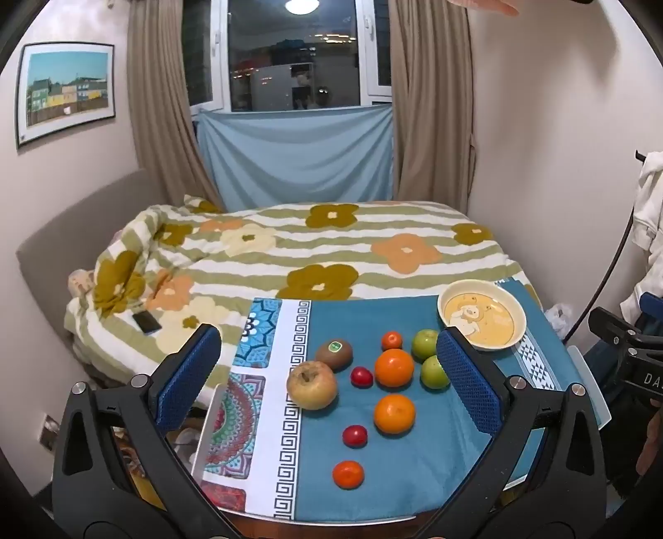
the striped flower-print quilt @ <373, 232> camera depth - 116.3 cm
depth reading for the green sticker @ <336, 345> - 38.9 cm
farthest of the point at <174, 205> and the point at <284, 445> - the point at <174, 205>
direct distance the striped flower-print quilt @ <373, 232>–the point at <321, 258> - 30.1 cm
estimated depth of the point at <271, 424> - 30.2 cm
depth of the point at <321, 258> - 101.4 cm
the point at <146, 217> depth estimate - 90.7 cm
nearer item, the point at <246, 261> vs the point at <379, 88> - the point at <246, 261>
